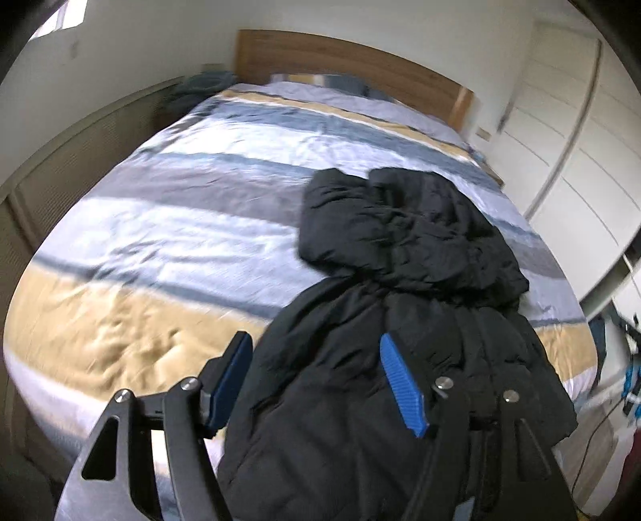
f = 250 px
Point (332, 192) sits 42.5 cm from the camera.
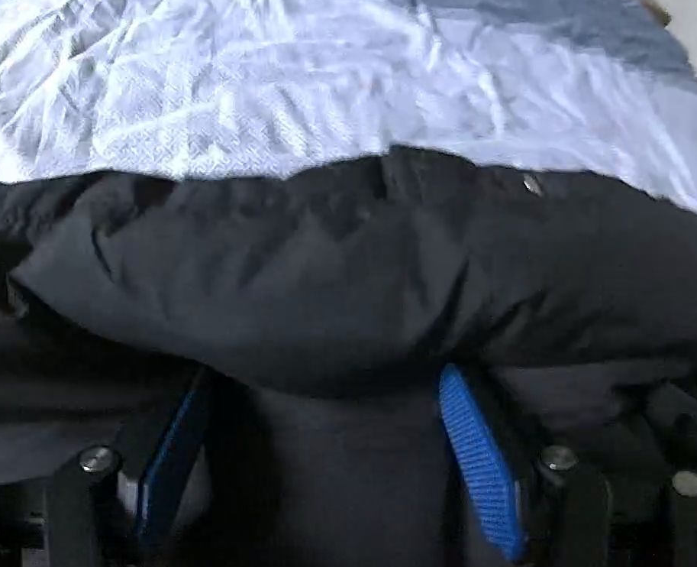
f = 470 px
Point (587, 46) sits 54.2 cm from the camera.
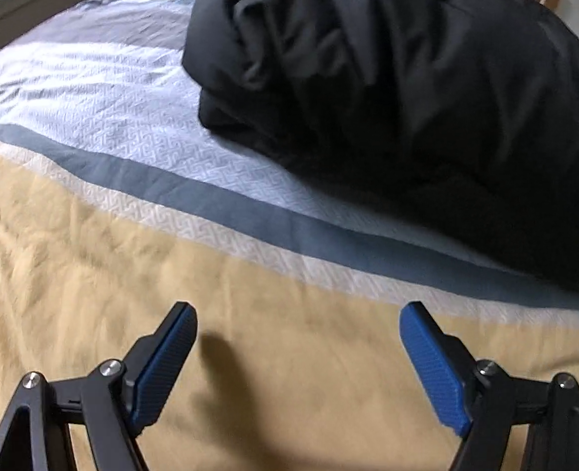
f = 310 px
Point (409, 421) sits 11.7 cm from the camera.
